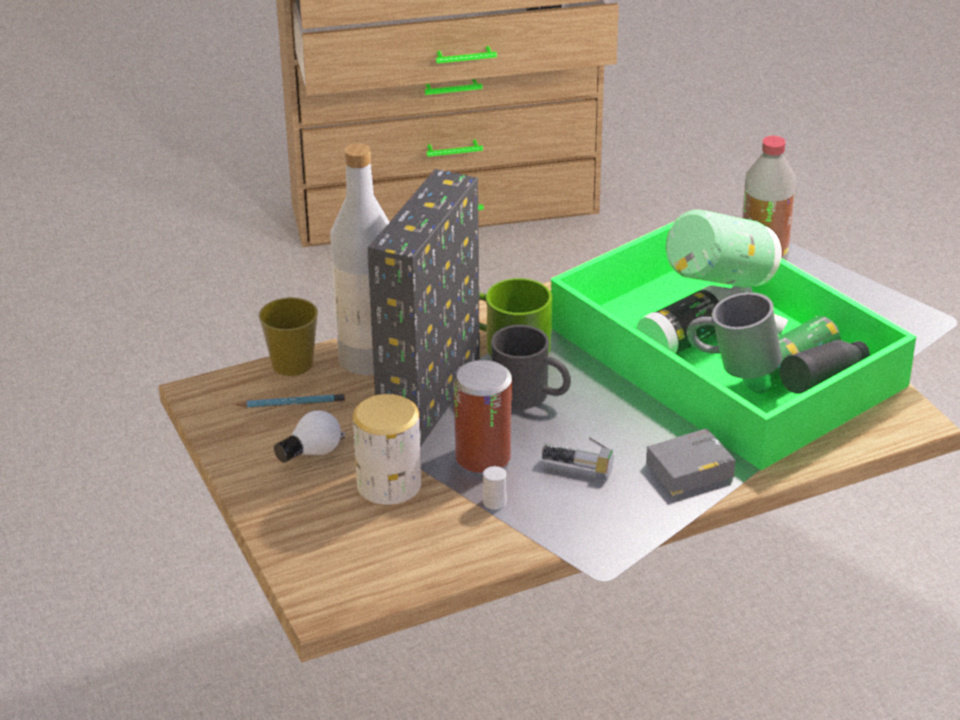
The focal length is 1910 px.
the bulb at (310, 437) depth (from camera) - 2.23 metres
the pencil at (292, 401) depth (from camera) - 2.34 metres
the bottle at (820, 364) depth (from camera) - 2.27 metres
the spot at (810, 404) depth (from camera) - 2.24 metres
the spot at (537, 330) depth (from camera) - 2.34 metres
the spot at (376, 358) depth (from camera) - 2.22 metres
